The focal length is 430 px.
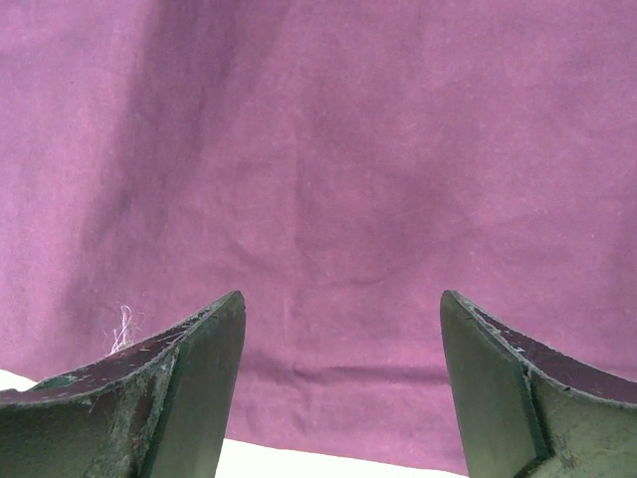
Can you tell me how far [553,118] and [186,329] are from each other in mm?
231

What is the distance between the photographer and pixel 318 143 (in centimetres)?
26.0

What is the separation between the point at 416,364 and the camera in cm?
25.9

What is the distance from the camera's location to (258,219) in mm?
271

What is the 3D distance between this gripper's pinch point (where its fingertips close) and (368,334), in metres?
0.123

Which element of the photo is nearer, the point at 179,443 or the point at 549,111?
the point at 179,443

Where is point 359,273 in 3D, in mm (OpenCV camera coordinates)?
(26, 21, 262)

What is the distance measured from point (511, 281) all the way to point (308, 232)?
125 mm

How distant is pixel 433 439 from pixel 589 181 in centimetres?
17.9

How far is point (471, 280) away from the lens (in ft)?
0.822

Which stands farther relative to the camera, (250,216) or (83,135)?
(250,216)

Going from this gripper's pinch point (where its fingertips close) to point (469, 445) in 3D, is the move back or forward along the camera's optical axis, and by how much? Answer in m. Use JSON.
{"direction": "back", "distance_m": 0.038}

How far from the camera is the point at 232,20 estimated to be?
265 mm

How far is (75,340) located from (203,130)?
13.9 centimetres

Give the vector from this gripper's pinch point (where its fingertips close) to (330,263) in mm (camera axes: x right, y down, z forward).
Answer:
(0, -7, 116)

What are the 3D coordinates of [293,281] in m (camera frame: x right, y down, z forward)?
(-0.015, 0.026, 0.269)

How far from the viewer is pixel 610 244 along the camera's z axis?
0.235 meters

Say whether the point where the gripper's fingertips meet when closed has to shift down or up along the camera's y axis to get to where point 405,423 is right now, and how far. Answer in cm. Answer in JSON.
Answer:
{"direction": "down", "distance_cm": 9.1}

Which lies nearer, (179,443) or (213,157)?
(179,443)

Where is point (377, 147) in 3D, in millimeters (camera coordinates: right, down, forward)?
(36, -54, 255)

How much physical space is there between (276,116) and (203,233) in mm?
86

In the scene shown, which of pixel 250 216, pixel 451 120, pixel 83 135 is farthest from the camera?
pixel 250 216

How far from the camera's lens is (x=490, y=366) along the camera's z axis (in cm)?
9.5

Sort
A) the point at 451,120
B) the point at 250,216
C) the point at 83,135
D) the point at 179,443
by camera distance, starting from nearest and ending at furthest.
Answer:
the point at 179,443, the point at 83,135, the point at 451,120, the point at 250,216

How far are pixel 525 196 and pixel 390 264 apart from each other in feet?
0.289

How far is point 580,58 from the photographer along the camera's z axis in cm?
23.3

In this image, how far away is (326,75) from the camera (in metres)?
0.258
